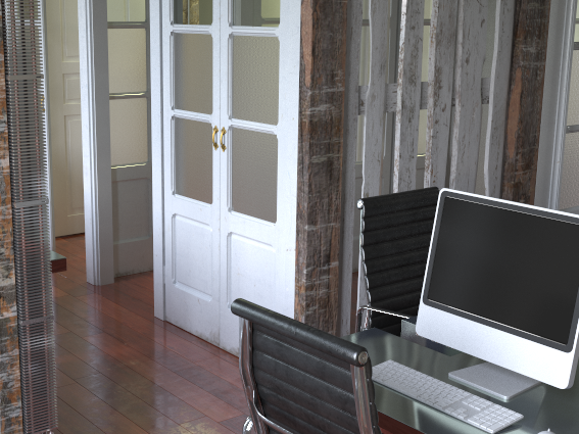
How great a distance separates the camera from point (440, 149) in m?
4.03

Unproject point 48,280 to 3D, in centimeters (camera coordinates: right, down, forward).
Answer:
(-80, 21, 294)

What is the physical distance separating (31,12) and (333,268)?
5.21ft

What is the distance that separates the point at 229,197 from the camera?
4395mm

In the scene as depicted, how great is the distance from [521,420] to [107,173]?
3.76 metres

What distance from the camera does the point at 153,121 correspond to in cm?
481

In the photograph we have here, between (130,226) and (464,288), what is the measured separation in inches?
145

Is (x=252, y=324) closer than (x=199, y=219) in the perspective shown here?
Yes

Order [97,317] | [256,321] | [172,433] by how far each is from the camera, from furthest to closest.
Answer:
[97,317] > [172,433] > [256,321]

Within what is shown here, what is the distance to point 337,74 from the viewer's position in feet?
11.5

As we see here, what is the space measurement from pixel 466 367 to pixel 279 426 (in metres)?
0.67

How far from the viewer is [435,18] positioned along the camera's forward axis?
386cm

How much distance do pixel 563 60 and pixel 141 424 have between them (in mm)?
2585

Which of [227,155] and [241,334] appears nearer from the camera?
[241,334]

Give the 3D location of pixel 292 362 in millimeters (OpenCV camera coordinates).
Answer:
(6, 330, 2064)

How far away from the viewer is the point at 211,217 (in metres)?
4.52

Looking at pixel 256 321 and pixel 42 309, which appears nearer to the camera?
pixel 256 321

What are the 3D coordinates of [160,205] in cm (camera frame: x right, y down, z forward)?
(-70, -6, 486)

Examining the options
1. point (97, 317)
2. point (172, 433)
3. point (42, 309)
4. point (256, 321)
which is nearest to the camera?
point (256, 321)

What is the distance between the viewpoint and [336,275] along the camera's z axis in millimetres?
3689

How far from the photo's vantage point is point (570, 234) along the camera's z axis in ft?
7.29

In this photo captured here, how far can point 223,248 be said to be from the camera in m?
4.48

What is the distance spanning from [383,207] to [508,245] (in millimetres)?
1033
